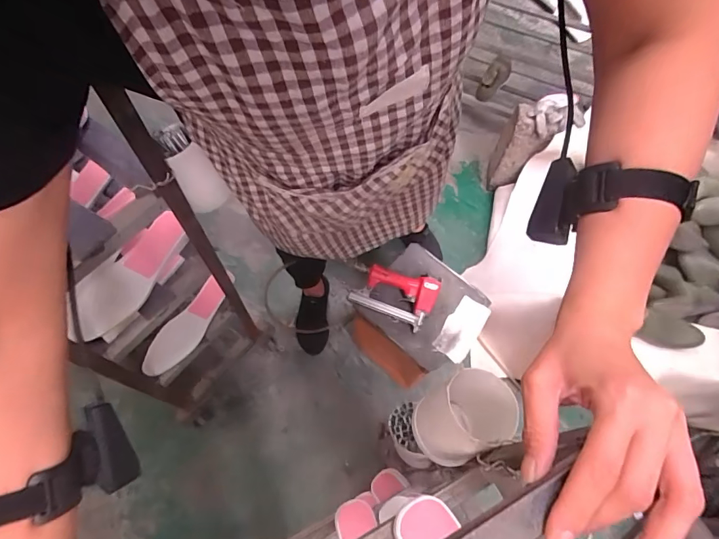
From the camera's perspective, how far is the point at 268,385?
4.235ft

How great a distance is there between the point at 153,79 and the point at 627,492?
0.352 meters

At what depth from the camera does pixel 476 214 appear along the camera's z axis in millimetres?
1577

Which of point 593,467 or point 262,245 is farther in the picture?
point 262,245

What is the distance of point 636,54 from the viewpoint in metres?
0.301

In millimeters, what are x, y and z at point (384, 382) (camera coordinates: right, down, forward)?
(74, 339, 1277)

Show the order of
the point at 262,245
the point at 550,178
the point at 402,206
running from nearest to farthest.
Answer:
the point at 550,178 < the point at 402,206 < the point at 262,245

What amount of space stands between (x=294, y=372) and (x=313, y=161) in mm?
1004

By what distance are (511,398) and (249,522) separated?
0.952 metres

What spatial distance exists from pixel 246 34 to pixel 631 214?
27.4 centimetres

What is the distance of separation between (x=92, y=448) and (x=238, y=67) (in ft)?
1.010

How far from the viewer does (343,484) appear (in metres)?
1.152

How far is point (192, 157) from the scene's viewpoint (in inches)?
23.89

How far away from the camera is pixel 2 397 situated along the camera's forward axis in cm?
27.9

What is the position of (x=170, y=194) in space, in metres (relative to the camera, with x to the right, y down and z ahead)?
(-0.266, -0.105, 0.599)

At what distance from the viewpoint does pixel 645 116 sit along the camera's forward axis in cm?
29.3

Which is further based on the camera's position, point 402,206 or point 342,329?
point 342,329

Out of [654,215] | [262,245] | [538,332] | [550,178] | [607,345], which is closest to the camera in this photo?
[607,345]

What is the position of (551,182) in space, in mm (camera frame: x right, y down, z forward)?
(167, -75, 371)

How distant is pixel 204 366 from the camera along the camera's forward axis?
1171 millimetres

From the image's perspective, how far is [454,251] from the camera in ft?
4.794

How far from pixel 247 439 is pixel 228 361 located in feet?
0.805

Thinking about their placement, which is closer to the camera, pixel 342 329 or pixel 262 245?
pixel 342 329
